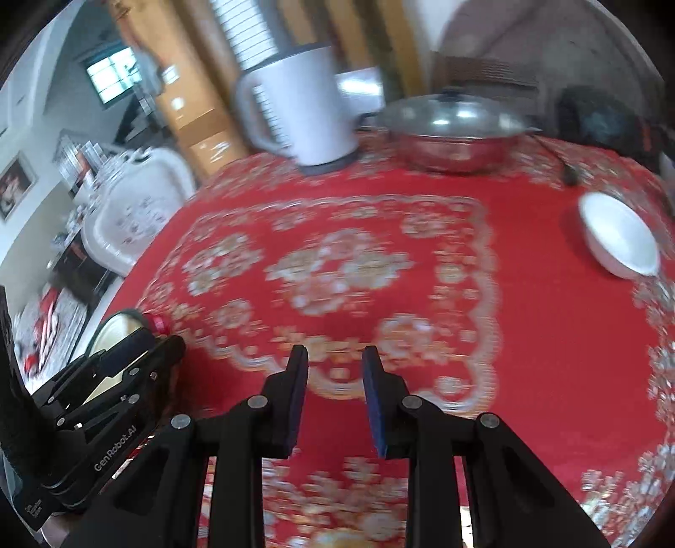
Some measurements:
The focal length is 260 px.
Give a pixel on a plate, and its distance along the optical axis in millimetres. Answer: column 112, row 333, 229 millimeters
